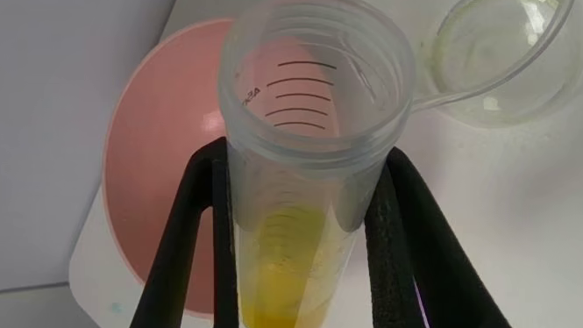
Of the spot at (x=550, y=243) and the spot at (x=344, y=302), the more distant from the viewpoint is the spot at (x=344, y=302).
Going straight from the spot at (x=123, y=31) to the spot at (x=320, y=150) covers 0.310 meters.
Of the spot at (x=476, y=141) and the spot at (x=123, y=31), the camera is closer to the spot at (x=476, y=141).
The camera depth at the pink bowl seen at (x=156, y=202) is 0.331 meters.
Between the pink bowl seen at (x=156, y=202) and the spot at (x=120, y=156), the distance is 0.034 meters.
